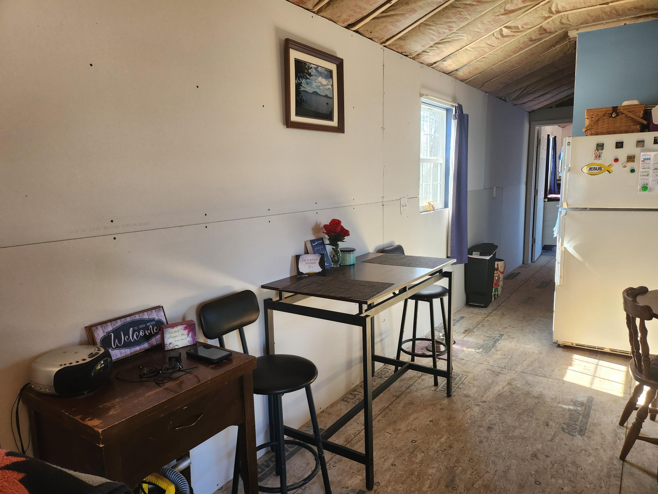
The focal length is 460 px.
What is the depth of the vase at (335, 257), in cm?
269.0
